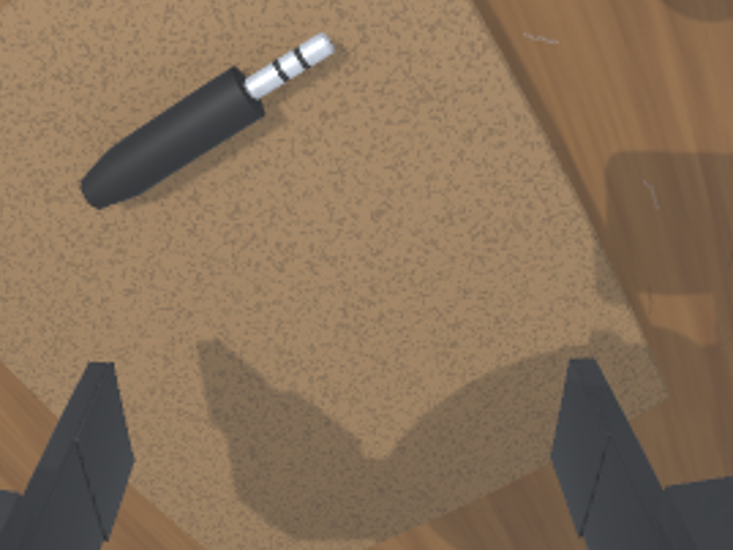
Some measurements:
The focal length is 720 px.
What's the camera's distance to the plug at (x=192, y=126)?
about 0.099 m
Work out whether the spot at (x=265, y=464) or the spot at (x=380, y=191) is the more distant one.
the spot at (x=265, y=464)
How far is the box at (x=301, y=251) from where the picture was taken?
about 0.121 m
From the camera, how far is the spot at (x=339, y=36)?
about 0.103 m
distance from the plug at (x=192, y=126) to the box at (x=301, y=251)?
about 0.031 m
